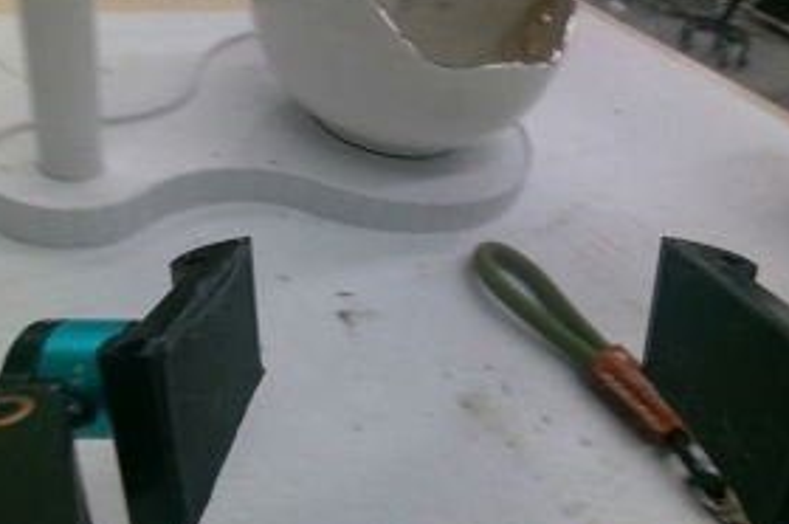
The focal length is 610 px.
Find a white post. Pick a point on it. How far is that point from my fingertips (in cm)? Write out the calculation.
Where the fingertips would meet: pixel (452, 314), depth ≈ 11.4 cm
White post: pixel (49, 23), depth ≈ 17.6 cm
Forward = object depth - fingertip depth = 17.6 - 11.4 = 6.2 cm
Right of the fingertips ≈ -11.1 cm
Down from the fingertips ≈ -8.0 cm
Total distance = sqrt(forward^2 + right^2 + down^2) = sqrt(6.2^2 + (-11.1)^2 + (-8.0)^2) = 15.0 cm
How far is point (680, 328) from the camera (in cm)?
10.0
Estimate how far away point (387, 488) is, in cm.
16.6
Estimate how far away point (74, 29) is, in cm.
17.9
